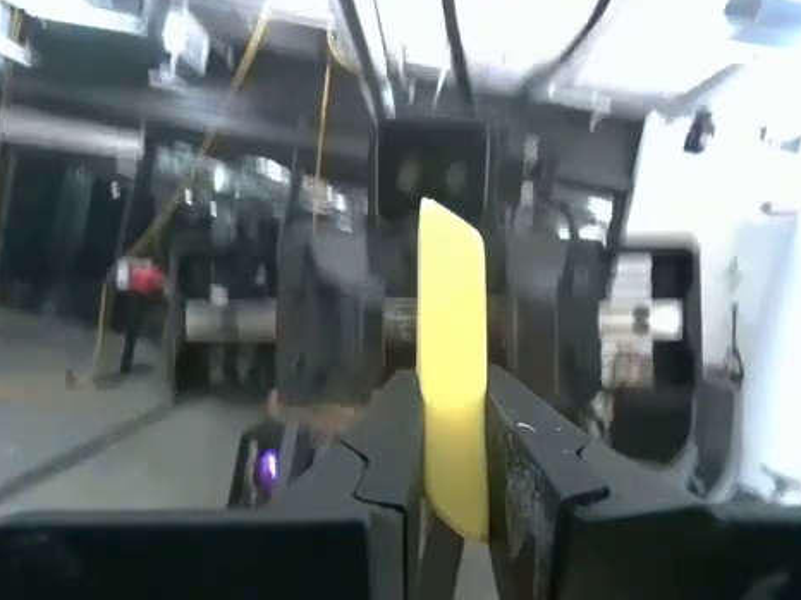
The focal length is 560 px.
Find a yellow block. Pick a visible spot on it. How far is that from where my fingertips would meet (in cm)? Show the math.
Where the fingertips would meet: pixel (450, 393), depth ≈ 11.0 cm
Yellow block: pixel (451, 241), depth ≈ 10.4 cm
Ahead = object depth − fingertip depth = 10.4 − 11.0 = -0.6 cm
Right of the fingertips ≈ 0.0 cm
Down from the fingertips ≈ -2.9 cm
Total distance = √(ahead² + right² + down²) = √((-0.6)² + 0.0² + (-2.9)²) = 3.0 cm
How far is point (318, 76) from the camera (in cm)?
484.4
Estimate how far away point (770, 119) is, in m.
3.983
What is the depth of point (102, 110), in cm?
478.1
